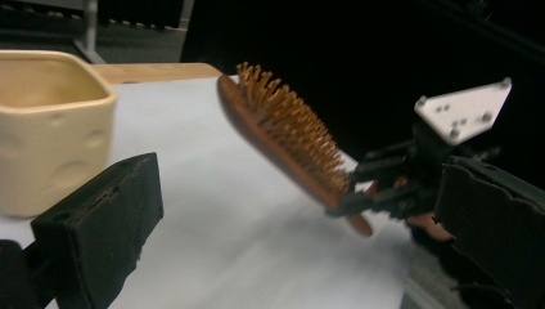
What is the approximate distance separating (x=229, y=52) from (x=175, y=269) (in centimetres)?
143.1

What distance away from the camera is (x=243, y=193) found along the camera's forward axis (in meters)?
0.363

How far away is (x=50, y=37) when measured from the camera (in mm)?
1540

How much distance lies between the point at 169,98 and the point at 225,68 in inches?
45.88

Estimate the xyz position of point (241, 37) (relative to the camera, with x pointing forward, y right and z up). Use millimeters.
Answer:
(1445, -157, 604)

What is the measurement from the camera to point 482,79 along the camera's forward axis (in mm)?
933

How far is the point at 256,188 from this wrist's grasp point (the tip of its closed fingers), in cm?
27.6

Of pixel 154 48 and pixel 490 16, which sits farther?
pixel 154 48

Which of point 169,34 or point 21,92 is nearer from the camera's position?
point 21,92

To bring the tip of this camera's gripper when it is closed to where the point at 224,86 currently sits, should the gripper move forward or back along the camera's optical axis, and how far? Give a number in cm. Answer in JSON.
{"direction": "forward", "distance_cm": 8.5}

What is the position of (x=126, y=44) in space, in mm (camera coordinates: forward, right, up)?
(1877, -982, 745)

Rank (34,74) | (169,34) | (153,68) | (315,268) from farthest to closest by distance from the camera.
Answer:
(169,34) > (153,68) > (315,268) > (34,74)

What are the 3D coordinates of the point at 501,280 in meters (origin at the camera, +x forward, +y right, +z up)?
(0.071, 0.059, -0.032)

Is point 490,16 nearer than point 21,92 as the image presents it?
No

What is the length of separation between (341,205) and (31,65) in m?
0.287

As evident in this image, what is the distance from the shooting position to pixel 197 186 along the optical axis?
0.339 m

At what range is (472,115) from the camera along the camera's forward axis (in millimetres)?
228

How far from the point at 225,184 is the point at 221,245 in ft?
0.297

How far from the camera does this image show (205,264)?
26.6cm

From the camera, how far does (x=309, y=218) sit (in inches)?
14.99

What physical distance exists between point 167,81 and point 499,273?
523 millimetres

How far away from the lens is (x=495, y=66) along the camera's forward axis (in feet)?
2.963

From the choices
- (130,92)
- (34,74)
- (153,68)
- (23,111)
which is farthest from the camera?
(153,68)

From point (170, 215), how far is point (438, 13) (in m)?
1.091

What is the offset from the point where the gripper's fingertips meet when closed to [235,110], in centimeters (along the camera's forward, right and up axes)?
(7.8, -3.5, 3.7)

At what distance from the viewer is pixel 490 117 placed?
220 mm

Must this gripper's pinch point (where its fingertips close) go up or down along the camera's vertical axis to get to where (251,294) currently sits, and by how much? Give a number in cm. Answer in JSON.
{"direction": "down", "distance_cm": 12.6}
